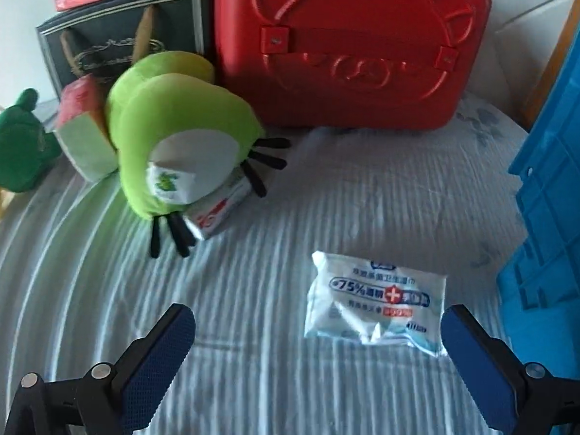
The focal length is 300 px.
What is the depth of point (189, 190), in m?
0.203
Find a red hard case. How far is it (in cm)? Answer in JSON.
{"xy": [354, 28], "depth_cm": 24.4}
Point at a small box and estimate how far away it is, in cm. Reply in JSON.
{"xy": [222, 206], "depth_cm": 25.5}
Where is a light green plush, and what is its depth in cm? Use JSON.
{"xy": [178, 126], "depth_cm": 18.9}
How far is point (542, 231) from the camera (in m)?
0.149
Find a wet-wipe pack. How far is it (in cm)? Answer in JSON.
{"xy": [376, 303], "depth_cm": 21.4}
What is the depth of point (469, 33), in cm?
24.8
